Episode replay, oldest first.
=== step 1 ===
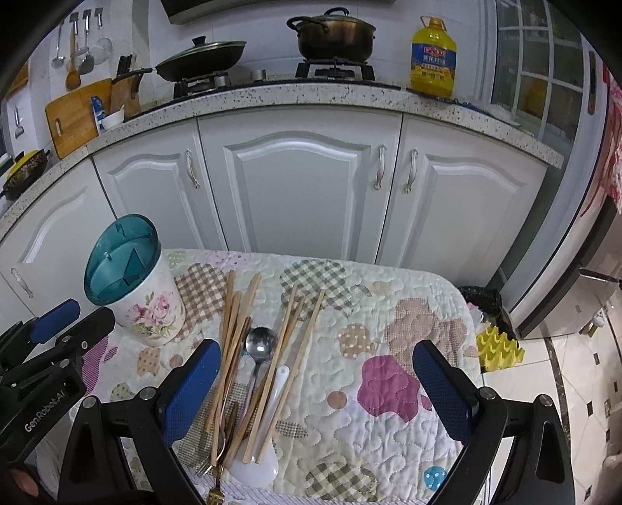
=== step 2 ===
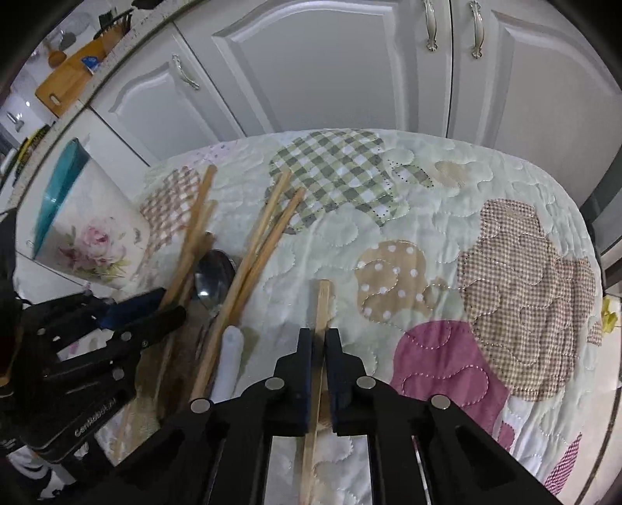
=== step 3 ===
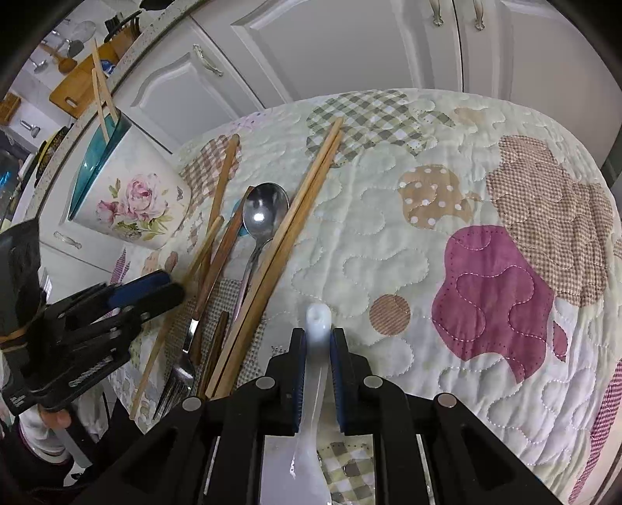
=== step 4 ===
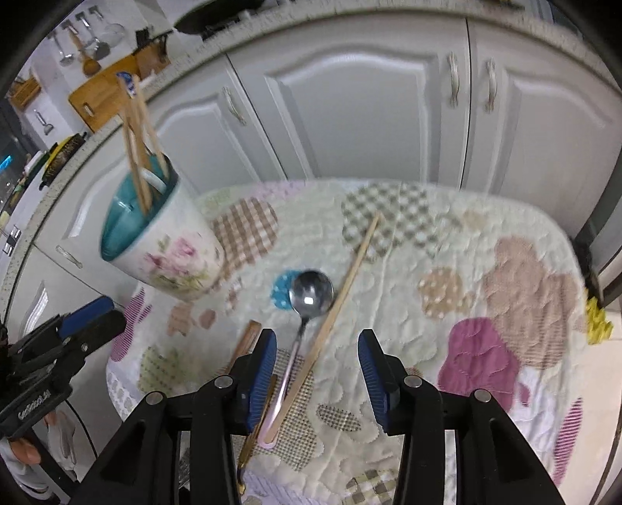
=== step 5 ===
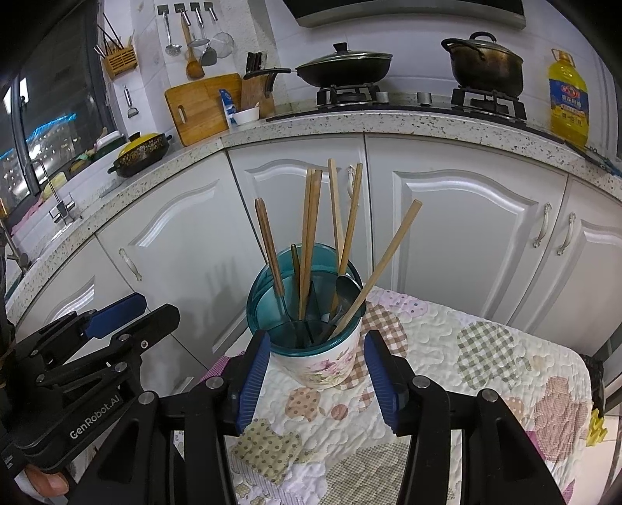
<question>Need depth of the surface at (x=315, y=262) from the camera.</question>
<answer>275 millimeters.</answer>
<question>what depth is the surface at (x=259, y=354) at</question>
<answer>104 millimeters.</answer>
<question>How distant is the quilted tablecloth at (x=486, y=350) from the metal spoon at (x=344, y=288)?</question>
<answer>243 millimeters.</answer>
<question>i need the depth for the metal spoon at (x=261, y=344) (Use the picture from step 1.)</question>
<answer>262 millimeters.</answer>
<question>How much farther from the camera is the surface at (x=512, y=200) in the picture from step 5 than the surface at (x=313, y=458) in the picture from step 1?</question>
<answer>144 millimeters.</answer>
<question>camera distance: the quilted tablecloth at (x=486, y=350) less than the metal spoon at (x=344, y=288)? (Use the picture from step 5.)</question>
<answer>No.</answer>
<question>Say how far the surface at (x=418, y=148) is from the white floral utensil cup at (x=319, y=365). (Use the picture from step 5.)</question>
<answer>423 millimeters.</answer>
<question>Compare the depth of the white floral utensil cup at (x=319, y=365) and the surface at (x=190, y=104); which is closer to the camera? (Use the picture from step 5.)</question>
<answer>The white floral utensil cup at (x=319, y=365).</answer>
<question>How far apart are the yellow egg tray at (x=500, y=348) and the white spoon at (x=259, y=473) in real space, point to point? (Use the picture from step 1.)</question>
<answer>601 millimeters.</answer>
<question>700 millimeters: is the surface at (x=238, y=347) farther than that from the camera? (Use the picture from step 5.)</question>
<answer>No.</answer>
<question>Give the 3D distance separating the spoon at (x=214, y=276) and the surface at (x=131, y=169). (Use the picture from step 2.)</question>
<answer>787 millimeters.</answer>
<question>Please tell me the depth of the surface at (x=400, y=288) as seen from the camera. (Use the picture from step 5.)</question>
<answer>671 millimeters.</answer>
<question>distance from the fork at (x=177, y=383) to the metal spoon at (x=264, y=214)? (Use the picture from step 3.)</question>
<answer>148 millimeters.</answer>
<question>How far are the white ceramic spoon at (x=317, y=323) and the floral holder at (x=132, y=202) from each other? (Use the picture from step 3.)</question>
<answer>197 millimeters.</answer>
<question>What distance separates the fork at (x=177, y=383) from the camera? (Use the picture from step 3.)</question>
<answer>155 millimeters.</answer>
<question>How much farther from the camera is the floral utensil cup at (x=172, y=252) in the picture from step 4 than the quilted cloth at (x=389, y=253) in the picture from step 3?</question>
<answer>66 millimeters.</answer>
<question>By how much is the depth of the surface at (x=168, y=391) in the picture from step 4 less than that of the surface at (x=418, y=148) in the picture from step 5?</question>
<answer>183 millimeters.</answer>
